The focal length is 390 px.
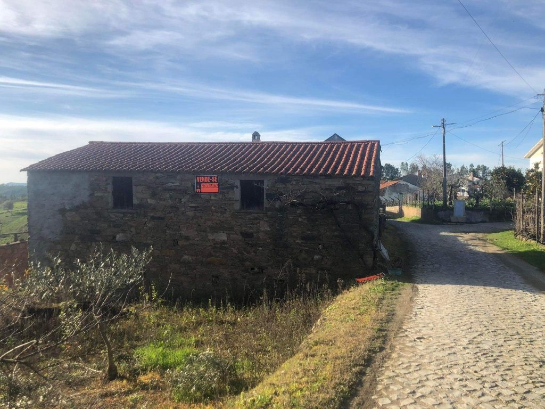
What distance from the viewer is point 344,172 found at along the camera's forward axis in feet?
34.3

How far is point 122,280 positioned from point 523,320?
6983mm

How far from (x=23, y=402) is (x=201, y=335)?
14.1 feet

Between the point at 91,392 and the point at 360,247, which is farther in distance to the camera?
the point at 360,247

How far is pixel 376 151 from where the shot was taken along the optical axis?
11.9m

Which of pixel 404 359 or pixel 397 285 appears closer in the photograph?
pixel 404 359

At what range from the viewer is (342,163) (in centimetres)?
1115

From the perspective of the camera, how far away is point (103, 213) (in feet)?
38.9

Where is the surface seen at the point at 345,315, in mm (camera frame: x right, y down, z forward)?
(1318, 2013, 7035)

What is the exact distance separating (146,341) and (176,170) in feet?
16.6

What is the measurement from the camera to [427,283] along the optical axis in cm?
954

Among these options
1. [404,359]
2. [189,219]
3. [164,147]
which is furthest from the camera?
[164,147]

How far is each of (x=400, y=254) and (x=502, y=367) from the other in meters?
8.48

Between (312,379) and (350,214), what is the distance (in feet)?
21.1

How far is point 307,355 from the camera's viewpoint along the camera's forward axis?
5309mm

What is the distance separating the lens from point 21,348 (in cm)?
550

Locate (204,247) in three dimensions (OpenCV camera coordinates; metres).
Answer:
(-2.01, 1.26, 11.41)

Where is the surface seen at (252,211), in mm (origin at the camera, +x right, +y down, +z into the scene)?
(-568, 205, 11039)

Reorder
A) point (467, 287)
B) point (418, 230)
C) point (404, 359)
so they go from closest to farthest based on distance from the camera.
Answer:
point (404, 359)
point (467, 287)
point (418, 230)

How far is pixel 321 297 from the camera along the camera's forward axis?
9570 mm

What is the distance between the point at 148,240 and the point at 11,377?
779cm

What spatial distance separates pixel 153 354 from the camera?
696 cm
